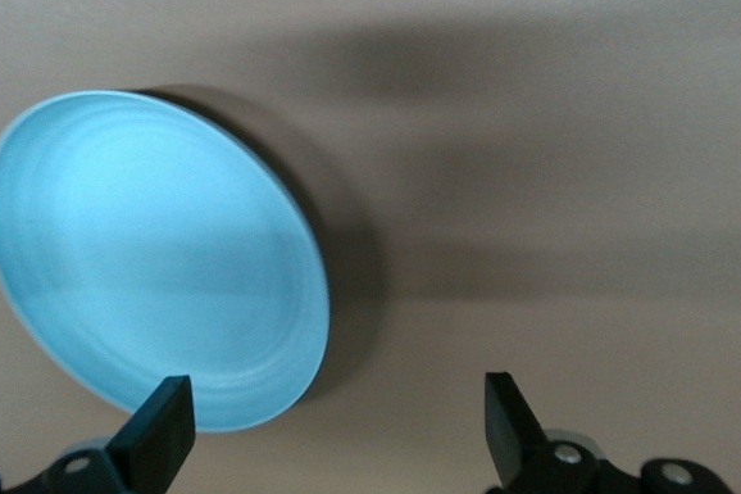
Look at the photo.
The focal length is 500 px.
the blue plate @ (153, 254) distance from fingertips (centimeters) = 16.5
